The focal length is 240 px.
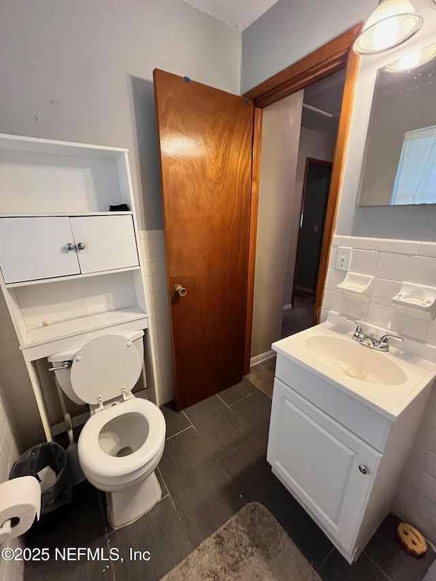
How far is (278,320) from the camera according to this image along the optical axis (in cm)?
234

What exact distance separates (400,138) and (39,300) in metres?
1.80

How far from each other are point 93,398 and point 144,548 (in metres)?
0.68

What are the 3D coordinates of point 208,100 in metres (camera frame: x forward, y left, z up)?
(1.35, 0.06, 1.07)

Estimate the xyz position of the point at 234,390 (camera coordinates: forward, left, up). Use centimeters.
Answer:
(196, -13, -82)

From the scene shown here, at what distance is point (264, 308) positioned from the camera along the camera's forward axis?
7.17 ft

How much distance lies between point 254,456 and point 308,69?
212 centimetres

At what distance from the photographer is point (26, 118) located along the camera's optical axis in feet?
3.54

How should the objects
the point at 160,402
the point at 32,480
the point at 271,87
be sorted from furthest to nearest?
the point at 160,402, the point at 271,87, the point at 32,480

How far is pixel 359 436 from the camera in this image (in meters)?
0.83

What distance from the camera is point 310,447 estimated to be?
1019mm

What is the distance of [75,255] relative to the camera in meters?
1.13

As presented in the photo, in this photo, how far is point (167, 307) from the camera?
166 centimetres

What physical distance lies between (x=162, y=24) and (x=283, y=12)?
2.06 ft

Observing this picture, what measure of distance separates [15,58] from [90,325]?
1207 millimetres

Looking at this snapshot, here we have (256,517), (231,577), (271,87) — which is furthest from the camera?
(271,87)

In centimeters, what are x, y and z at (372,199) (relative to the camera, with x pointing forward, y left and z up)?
(105, -68, 40)

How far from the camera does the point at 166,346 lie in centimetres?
173

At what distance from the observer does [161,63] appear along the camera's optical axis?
1.29 meters

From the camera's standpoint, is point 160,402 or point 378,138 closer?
point 378,138

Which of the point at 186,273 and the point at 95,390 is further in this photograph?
the point at 186,273

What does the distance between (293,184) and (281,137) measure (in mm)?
363

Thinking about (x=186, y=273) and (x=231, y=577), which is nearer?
(x=231, y=577)
